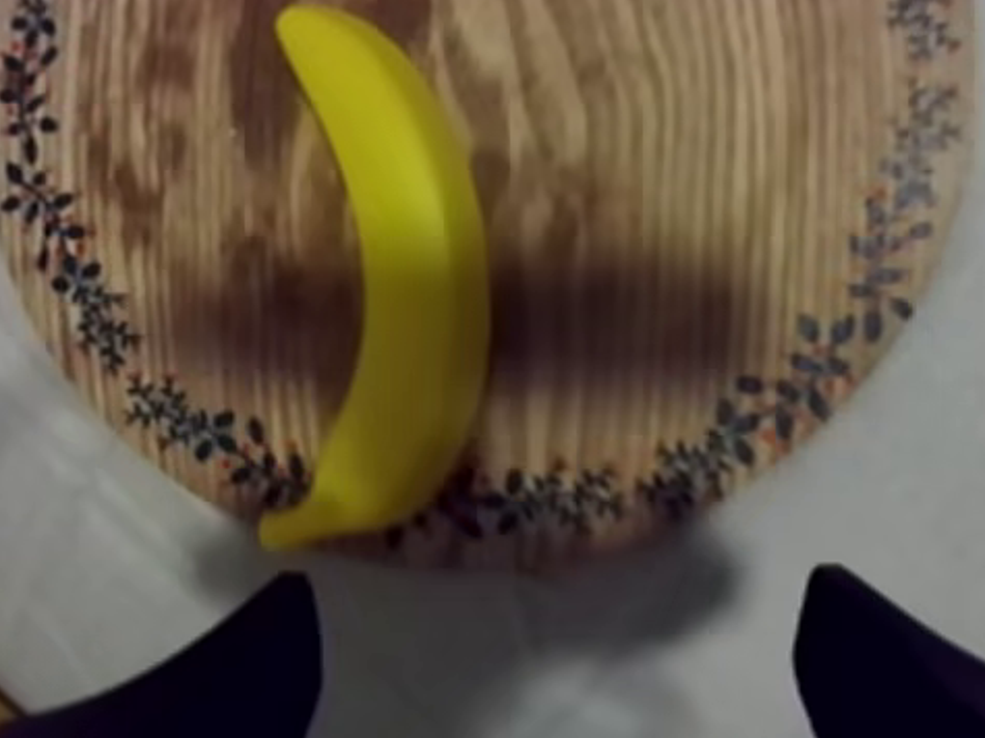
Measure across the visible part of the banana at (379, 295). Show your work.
Real size ≈ 14.1 cm
Endpoints: (371, 531), (388, 37)
Apparent size = √((388 − 371)² + (531 − 37)²) = 494 px
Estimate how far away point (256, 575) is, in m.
0.256
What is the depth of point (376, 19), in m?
0.213
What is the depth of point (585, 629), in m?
0.257
